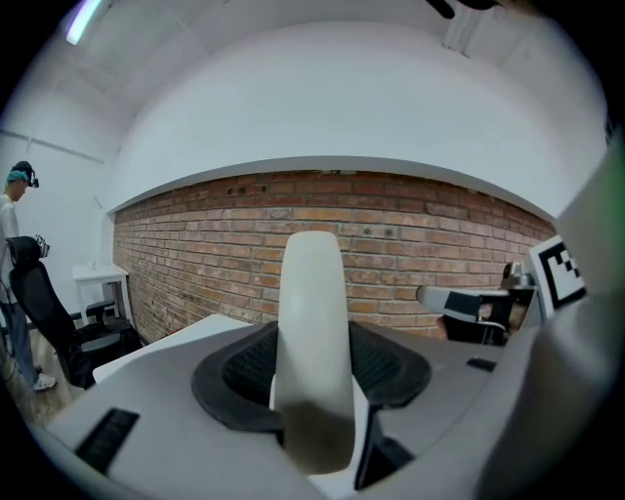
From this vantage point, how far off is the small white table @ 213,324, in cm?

Approx. 56.7 centimetres

